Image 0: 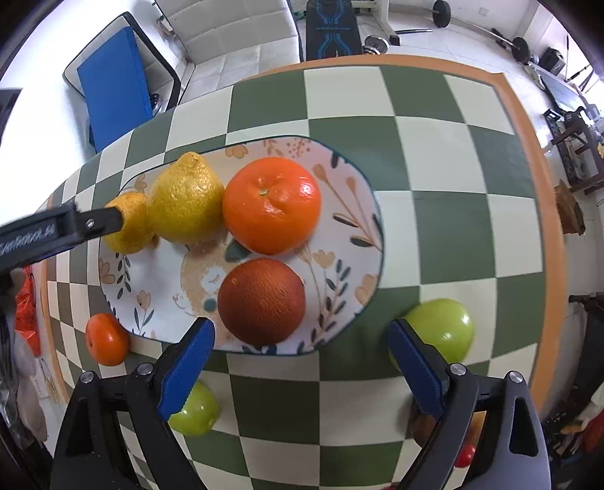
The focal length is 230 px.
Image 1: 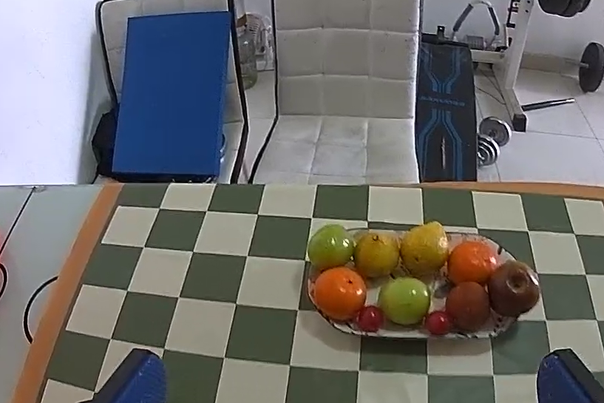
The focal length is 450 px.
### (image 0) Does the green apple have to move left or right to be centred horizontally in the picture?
left

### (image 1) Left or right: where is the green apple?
right

